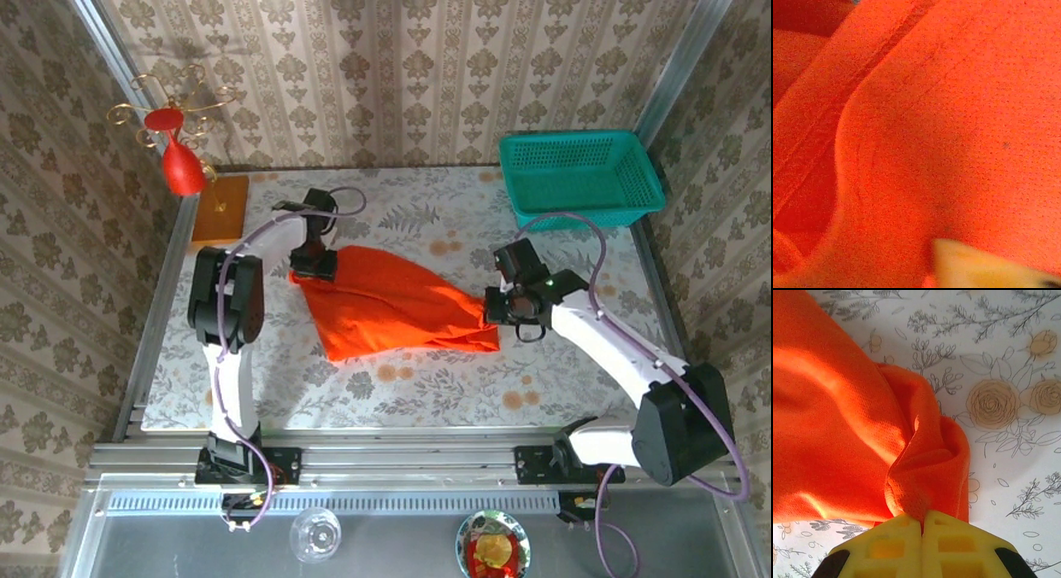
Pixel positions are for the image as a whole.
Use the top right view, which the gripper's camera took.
From the viewpoint of this photo, the surface at (892,131) is nine centimetres away.
The Euclidean distance from the surface at (976,27) to the surface at (993,267) measures six centimetres.
The segment joining the cloth near (957,102) and the surface at (913,236) has a length of five centimetres.
The surface at (1030,193) sits nine centimetres from the camera.
